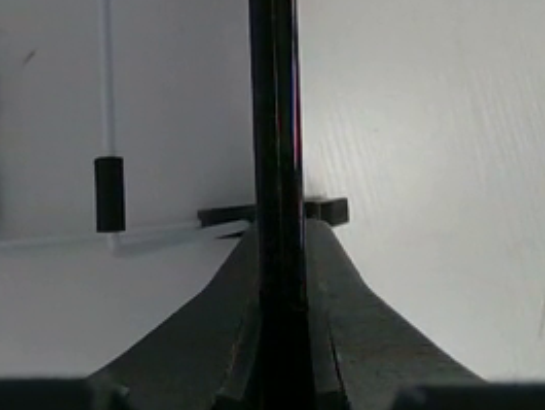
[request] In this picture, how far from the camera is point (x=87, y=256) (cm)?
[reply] 38.9 cm
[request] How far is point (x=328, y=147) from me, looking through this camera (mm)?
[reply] 422 mm
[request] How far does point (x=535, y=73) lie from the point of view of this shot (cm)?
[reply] 46.0 cm
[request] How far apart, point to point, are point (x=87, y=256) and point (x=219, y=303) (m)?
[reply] 0.296 m
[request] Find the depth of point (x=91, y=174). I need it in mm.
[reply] 387 mm
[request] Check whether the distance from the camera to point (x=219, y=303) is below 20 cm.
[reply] yes
